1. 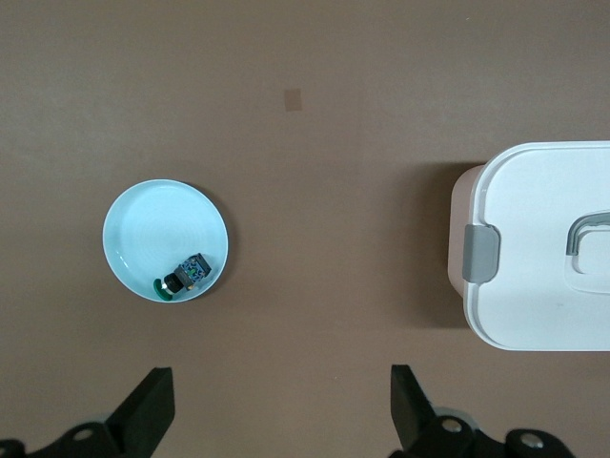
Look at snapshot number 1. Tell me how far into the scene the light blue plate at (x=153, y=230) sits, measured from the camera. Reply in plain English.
From where the picture was taken, the light blue plate at (x=153, y=230) is about 557mm away.

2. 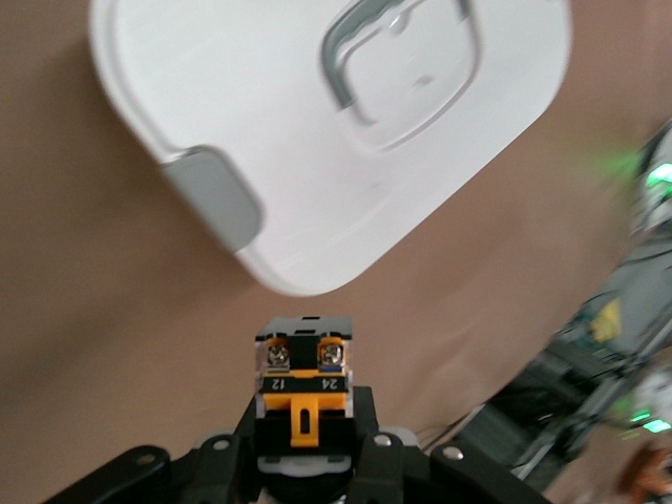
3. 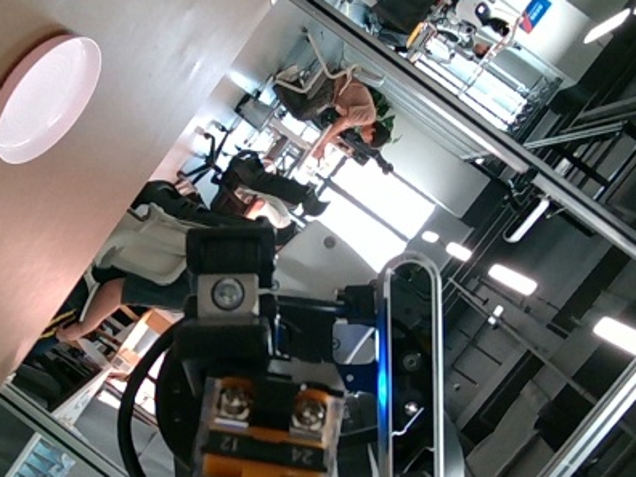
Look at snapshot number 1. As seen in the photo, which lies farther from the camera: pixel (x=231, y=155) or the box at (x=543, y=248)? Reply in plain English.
Given pixel (x=231, y=155) and the box at (x=543, y=248), the farther one from the lens is pixel (x=231, y=155).

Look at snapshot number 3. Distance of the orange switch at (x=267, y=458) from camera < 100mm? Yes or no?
No

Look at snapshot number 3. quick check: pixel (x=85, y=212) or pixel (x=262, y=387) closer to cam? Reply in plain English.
When pixel (x=85, y=212) and pixel (x=262, y=387) are compared by distance to the camera, the closer is pixel (x=262, y=387).

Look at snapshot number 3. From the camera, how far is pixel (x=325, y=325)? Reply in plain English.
The distance from the camera to pixel (x=325, y=325) is 357mm.

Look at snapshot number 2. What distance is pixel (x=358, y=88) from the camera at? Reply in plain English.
From where the picture was taken, pixel (x=358, y=88) is about 263mm away.

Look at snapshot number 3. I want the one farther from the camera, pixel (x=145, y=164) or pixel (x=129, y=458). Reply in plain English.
Given pixel (x=145, y=164) and pixel (x=129, y=458), the farther one from the lens is pixel (x=145, y=164).

